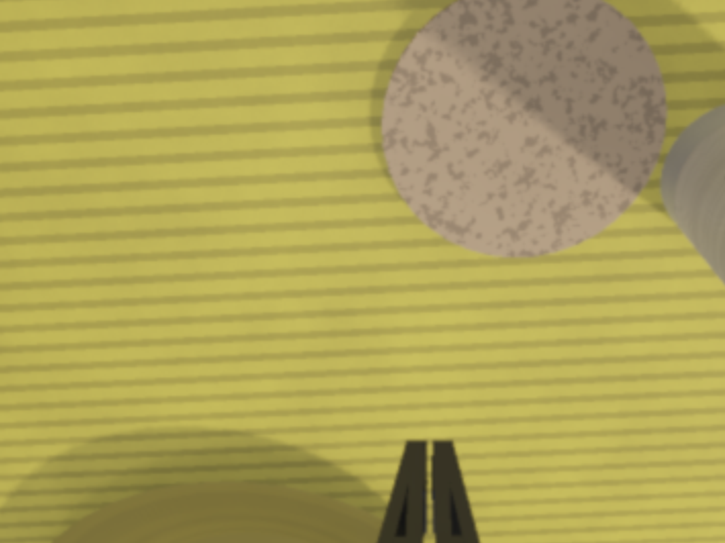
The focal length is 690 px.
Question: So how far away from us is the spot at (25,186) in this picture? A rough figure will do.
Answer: Estimated at 26cm.

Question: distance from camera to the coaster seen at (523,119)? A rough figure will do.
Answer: It's about 23cm away.

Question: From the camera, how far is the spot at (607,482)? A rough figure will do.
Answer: The camera is 30cm from the spot at (607,482).

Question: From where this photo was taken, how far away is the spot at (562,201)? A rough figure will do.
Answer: Close to 24cm.

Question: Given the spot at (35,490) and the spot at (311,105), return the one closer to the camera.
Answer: The spot at (311,105) is nearer.

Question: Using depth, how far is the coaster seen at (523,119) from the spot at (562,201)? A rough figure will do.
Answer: Around 3cm, point to point.

